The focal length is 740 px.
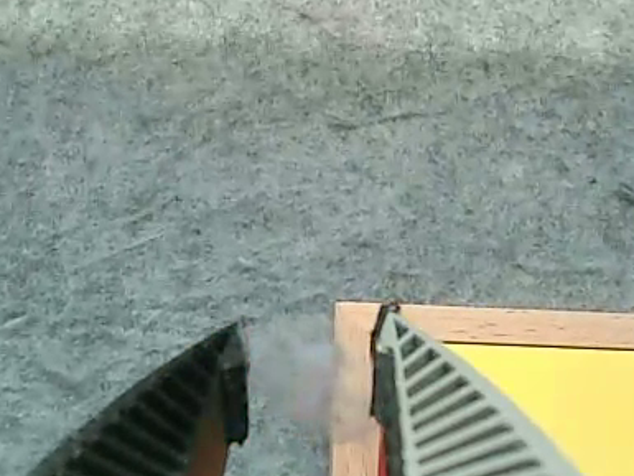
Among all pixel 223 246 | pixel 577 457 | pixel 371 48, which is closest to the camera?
pixel 577 457

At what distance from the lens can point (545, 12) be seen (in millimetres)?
237

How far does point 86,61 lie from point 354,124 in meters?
0.08

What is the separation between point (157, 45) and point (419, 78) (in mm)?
81

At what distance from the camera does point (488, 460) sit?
9.3cm

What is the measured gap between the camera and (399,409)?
0.344 ft

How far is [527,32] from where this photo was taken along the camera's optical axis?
235 millimetres

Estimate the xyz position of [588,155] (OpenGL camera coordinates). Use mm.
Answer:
(80, 24, -224)

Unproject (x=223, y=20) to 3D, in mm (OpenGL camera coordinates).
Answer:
(-29, 68, -230)

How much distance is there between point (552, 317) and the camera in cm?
20.0

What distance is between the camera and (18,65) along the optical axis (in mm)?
222

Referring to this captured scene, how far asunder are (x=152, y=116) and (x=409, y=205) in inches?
3.16

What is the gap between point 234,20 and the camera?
0.23 meters

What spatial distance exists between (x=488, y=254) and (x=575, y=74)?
0.07 metres

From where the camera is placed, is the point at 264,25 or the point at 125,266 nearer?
the point at 125,266

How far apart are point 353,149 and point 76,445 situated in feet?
0.47

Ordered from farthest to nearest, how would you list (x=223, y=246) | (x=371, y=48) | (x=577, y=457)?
(x=371, y=48)
(x=223, y=246)
(x=577, y=457)

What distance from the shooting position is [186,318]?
0.669ft

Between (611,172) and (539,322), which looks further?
(611,172)

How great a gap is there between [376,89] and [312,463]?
110 mm

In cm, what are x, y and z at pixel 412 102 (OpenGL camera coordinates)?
(2.9, 4.1, -22.6)

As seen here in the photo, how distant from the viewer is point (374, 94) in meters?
0.23

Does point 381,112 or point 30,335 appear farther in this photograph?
point 381,112
